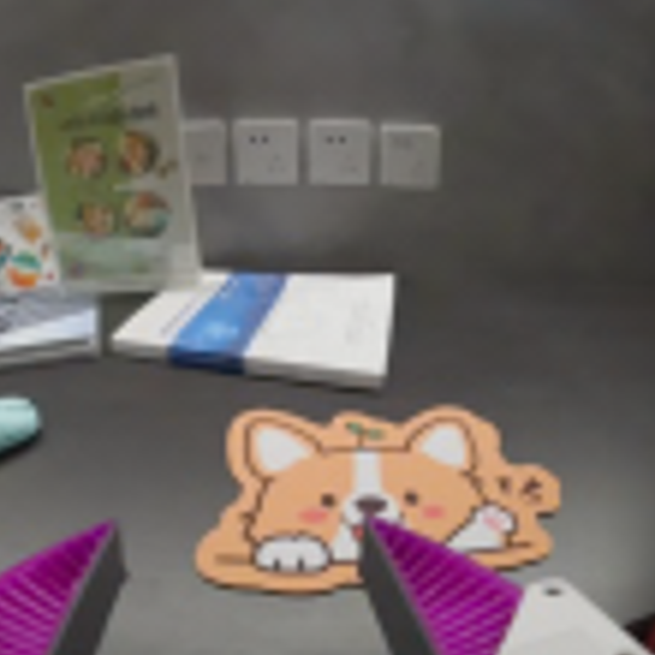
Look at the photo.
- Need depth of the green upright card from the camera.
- Approximately 609 mm
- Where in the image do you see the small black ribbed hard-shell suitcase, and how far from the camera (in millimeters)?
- The camera can't see the small black ribbed hard-shell suitcase from here.
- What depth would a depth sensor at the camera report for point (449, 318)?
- Approximately 679 mm
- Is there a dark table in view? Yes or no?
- Yes
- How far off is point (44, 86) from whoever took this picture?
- Approximately 552 mm
